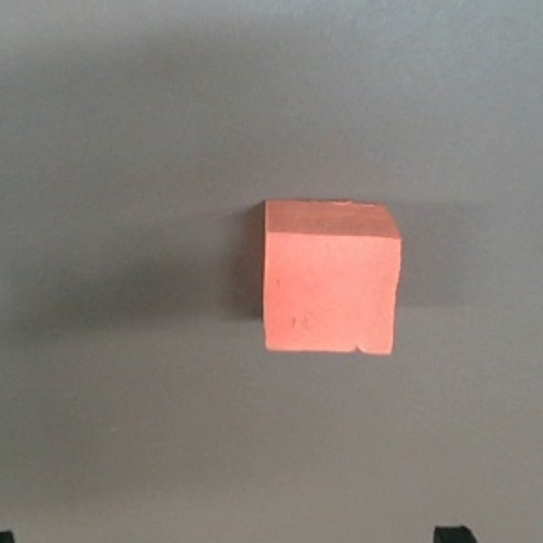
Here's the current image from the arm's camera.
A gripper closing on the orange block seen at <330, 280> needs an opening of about 6 centimetres.
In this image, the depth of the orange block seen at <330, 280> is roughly 33 centimetres.
